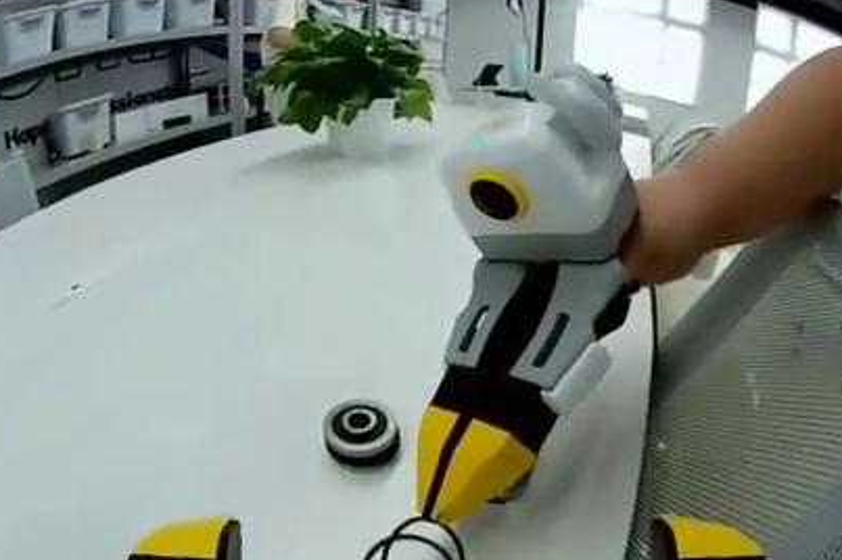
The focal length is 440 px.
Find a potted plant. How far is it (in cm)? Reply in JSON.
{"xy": [354, 80], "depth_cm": 73.3}
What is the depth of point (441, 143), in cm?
102.8
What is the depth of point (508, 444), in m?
0.165
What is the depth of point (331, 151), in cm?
91.2
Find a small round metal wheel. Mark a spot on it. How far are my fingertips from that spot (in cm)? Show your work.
Where the fingertips would meet: pixel (478, 532), depth ~ 11.6 cm
Small round metal wheel: pixel (362, 439), depth ~ 23.0 cm
Ahead = object depth - fingertip depth = 23.0 - 11.6 = 11.4 cm
Right of the fingertips ~ -5.9 cm
Down from the fingertips ~ 0.4 cm
Straight-line distance = sqrt(ahead**2 + right**2 + down**2) = sqrt(11.4**2 + (-5.9)**2 + 0.4**2) = 12.8 cm
